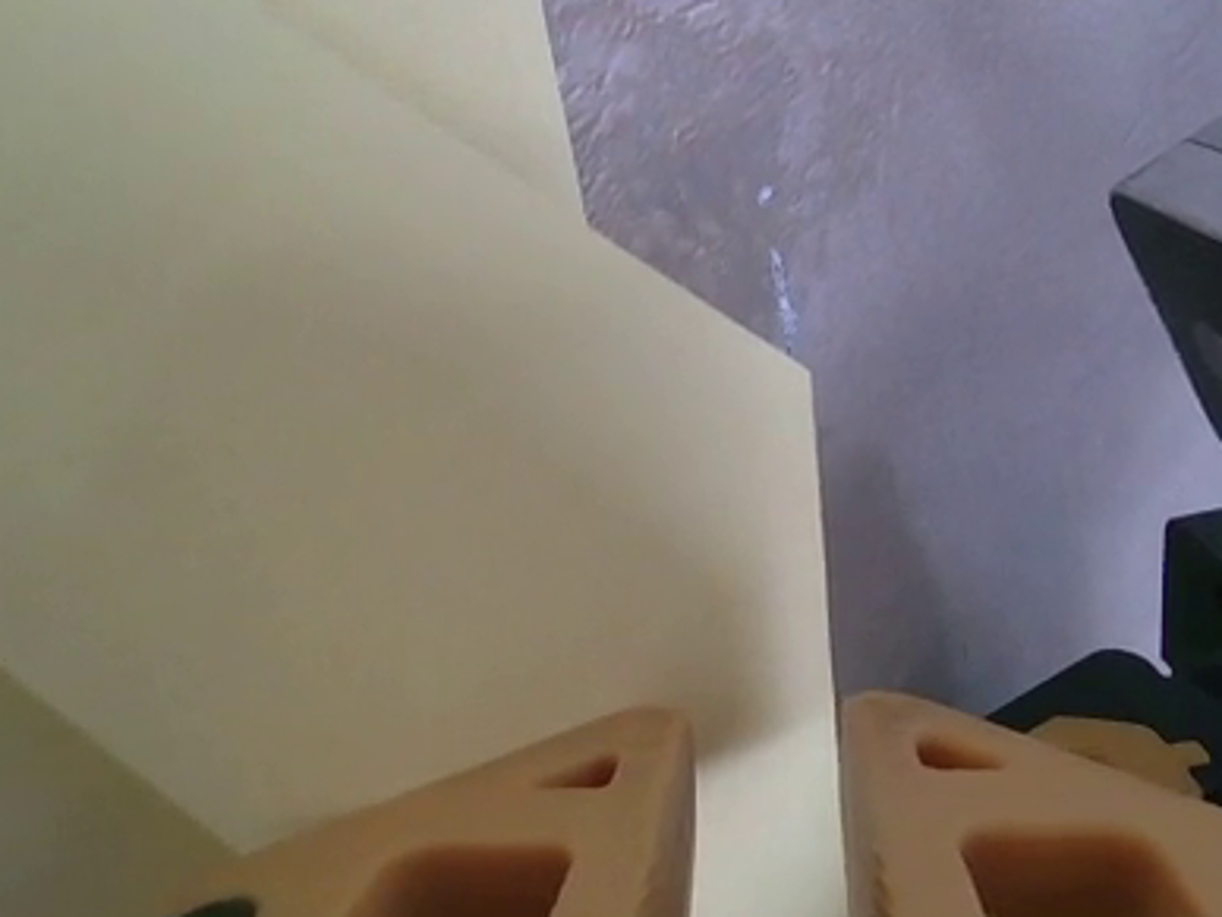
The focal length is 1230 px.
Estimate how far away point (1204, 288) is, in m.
0.12
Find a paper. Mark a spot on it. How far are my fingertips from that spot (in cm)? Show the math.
Where the fingertips would meet: at (757, 749), depth ≈ 9.4 cm
Paper: at (231, 401), depth ≈ 8.2 cm
Ahead = object depth − fingertip depth = 8.2 − 9.4 = -1.2 cm
Right of the fingertips ≈ -3.5 cm
Down from the fingertips ≈ -2.8 cm
Straight-line distance = √(ahead² + right² + down²) = √((-1.2)² + (-3.5)² + (-2.8)²) = 4.6 cm
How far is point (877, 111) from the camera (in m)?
0.14
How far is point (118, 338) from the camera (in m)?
0.08
